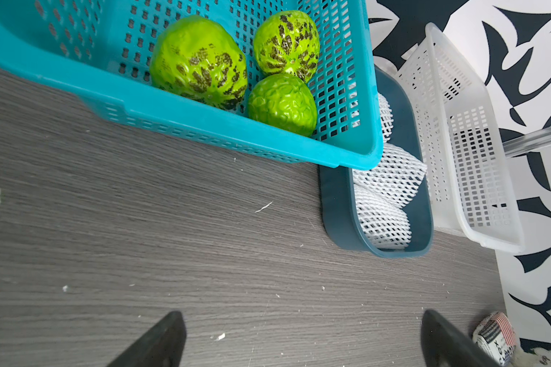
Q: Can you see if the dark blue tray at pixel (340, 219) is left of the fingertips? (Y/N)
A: N
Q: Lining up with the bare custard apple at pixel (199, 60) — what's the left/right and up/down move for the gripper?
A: left 7 centimeters and up 9 centimeters
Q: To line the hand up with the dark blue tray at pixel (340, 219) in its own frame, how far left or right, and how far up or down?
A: right 5 centimeters and down 6 centimeters
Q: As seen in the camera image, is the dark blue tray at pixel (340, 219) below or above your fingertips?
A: above
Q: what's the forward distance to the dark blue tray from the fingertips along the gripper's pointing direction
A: about 16 centimeters
